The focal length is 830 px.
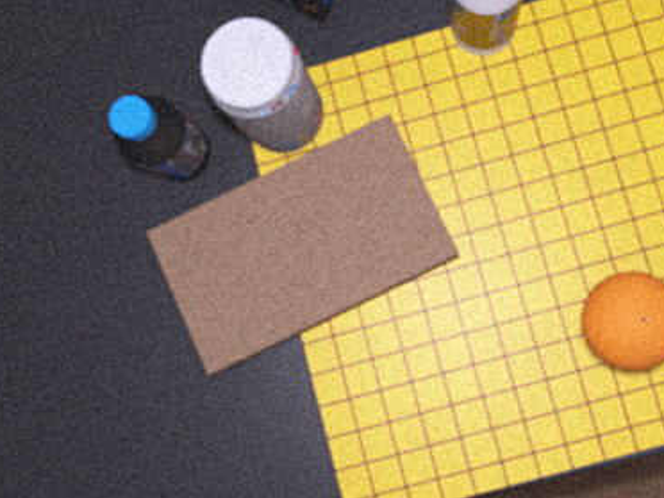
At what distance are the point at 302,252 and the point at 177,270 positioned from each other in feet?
0.34

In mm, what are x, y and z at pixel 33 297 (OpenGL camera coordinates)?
(-256, -41, -731)

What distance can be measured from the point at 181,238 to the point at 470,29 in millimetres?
285

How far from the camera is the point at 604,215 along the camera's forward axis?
670mm

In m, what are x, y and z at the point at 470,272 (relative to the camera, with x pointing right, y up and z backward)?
(0.114, -0.019, -0.680)

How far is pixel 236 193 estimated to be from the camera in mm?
681

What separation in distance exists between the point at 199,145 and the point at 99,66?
0.14 m

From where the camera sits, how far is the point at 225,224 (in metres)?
0.68

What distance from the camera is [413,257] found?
65.5 cm

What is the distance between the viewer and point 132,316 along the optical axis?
2.352 ft

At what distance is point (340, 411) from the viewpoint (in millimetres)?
683

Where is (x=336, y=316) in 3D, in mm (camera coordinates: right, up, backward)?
(4, -56, -686)

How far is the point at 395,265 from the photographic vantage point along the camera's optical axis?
2.154 feet

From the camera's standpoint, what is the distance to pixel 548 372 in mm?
663

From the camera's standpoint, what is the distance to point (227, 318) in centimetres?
67.1
